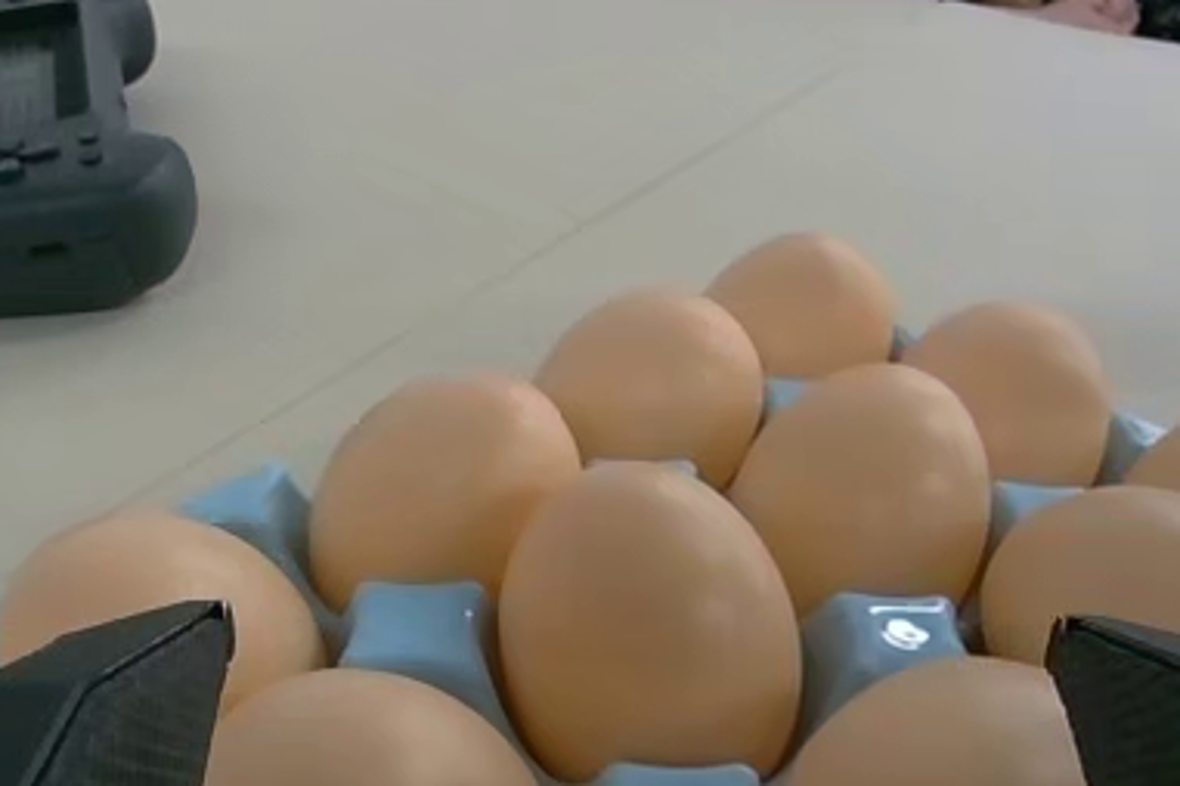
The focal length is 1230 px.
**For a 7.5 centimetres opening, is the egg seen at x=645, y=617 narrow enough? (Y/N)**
Y

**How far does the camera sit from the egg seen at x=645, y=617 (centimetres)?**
14.7

